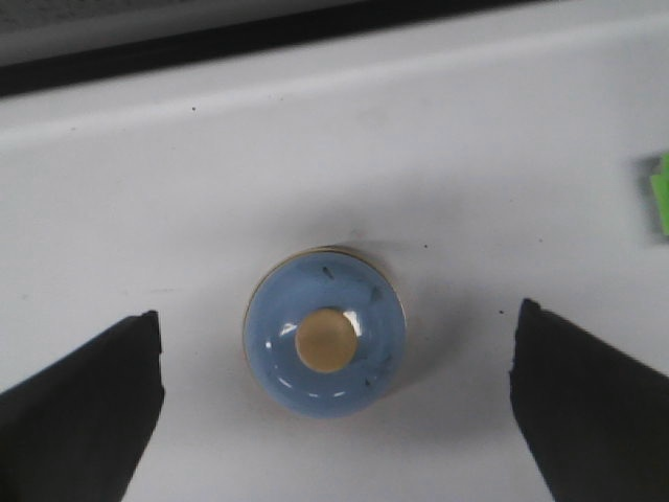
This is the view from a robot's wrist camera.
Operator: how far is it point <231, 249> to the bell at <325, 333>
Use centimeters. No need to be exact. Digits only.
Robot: 7
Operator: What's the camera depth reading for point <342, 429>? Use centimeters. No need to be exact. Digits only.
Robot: 21
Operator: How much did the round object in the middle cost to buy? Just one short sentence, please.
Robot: I can't tell its price from a photo.
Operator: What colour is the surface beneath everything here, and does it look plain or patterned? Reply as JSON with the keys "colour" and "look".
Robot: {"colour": "white or light grey", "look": "mostly plain, with a few small dark specks"}
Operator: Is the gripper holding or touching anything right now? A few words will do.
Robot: Nothing that I can see.
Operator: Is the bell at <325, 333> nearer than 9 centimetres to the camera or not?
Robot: No.
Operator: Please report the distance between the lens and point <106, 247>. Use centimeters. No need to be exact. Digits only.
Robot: 22
